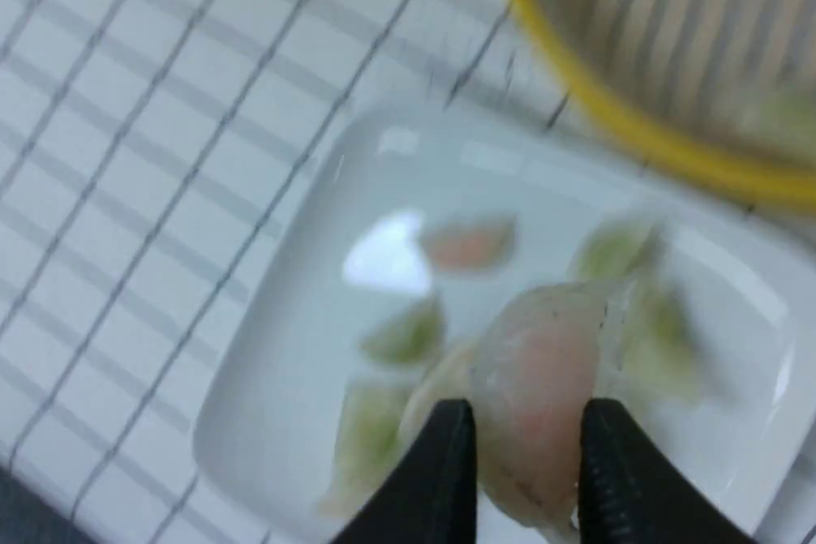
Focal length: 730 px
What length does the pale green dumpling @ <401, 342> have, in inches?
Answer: 1.5 inches
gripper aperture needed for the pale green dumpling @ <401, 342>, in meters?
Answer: 0.023 meters
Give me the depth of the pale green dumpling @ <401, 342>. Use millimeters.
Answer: 337 millimeters
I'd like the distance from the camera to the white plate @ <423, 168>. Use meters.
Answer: 0.341 meters
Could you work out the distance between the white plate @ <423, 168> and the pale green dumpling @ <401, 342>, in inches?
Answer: 3.2 inches
